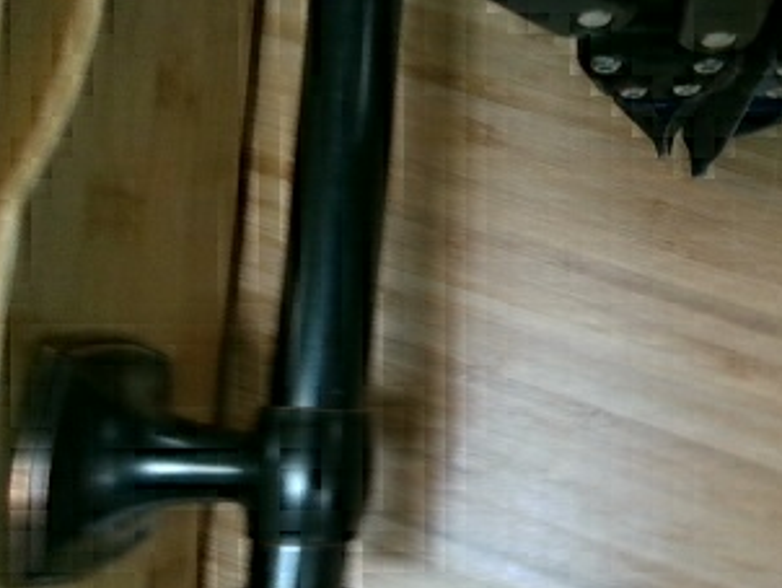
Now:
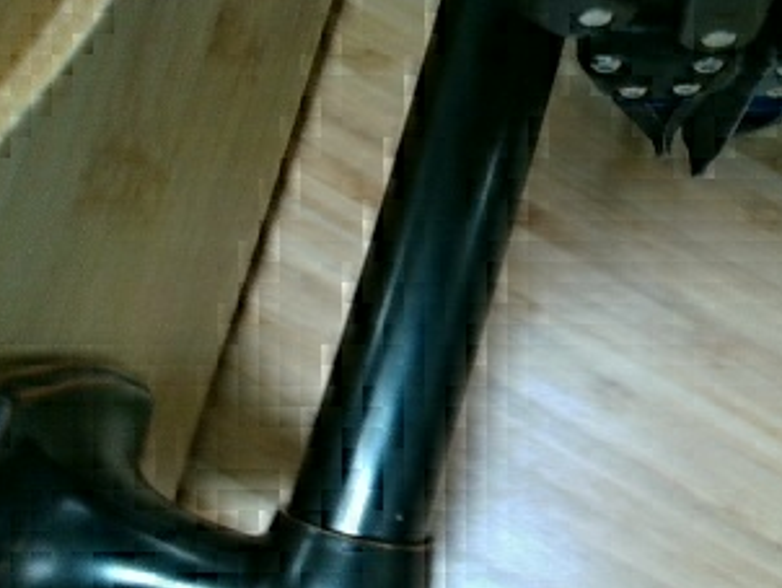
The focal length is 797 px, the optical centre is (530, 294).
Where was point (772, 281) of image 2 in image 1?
[493, 185]
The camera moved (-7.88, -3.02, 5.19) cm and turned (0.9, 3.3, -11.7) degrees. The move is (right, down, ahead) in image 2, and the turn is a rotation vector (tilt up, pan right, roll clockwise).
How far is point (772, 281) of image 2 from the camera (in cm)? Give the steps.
Same point in image 1: (493, 185)
Lens distortion: small
Corrected for the turn = (493, 185) rotated by (-0.9, -3.3, 11.7) degrees = (469, 187)
Disparity in x = 469 − 772 = -303 px
Pixels from centre = 469 − 530 = -61 px
Depth = (focal length × move right − pixels from centre × move ahead) / disparity = (797 × (-7.88) − (-61) × 5.19) / (-303) = (-6280.36 − (-316.59)) / (-303) = -5963.77 / (-303) = 19.7 cm
